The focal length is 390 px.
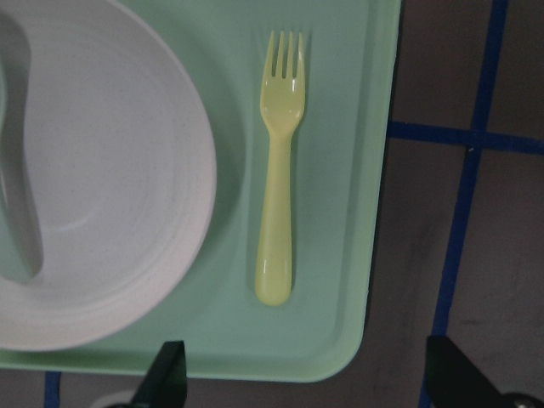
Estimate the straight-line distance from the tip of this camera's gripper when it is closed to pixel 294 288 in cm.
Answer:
8.3

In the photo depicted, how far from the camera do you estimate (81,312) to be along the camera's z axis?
0.230 metres

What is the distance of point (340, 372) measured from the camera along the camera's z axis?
25.4cm

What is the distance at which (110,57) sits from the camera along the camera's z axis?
218mm

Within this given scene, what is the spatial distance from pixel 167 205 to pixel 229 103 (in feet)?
0.230

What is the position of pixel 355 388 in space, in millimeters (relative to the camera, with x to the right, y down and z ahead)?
(54, 119, 256)

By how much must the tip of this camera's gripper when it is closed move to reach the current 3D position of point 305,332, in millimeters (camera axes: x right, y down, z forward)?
(8, 22, 86)

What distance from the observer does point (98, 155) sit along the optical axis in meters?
0.227

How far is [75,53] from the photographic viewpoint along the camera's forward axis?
216mm

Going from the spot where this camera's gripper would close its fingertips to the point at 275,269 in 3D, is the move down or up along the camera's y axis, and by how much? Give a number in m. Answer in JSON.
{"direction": "up", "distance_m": 0.020}

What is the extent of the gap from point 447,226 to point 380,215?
4.3 centimetres

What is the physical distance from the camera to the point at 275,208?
23.0 cm

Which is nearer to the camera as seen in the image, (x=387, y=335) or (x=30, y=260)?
(x=30, y=260)

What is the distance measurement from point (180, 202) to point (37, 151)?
8.6cm

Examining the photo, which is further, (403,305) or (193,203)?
(403,305)

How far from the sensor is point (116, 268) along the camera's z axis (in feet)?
0.760

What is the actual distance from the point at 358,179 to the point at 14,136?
0.199 m

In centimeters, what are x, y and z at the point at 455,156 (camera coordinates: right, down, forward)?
(11.1, -3.0, 24.0)

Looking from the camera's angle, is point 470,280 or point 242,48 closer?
point 242,48

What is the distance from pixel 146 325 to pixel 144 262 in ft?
0.135

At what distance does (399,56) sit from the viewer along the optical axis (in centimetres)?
23.3

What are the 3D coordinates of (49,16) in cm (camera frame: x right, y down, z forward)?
(-11.9, -10.0, 20.8)

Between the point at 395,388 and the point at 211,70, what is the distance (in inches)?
9.07

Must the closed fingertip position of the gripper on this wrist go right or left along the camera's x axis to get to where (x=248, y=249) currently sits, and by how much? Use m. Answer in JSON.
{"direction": "left", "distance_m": 0.027}

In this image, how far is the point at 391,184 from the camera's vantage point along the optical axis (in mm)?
241
